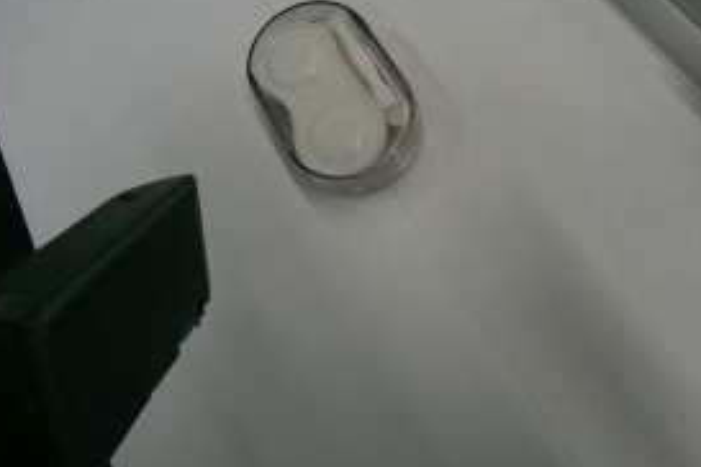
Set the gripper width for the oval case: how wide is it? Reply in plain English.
The oval case is approximately 4.2 cm in width.
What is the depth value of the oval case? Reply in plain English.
The depth of the oval case is 16.5 cm.
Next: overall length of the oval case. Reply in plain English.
The longest side of the oval case is approximately 6.4 cm.
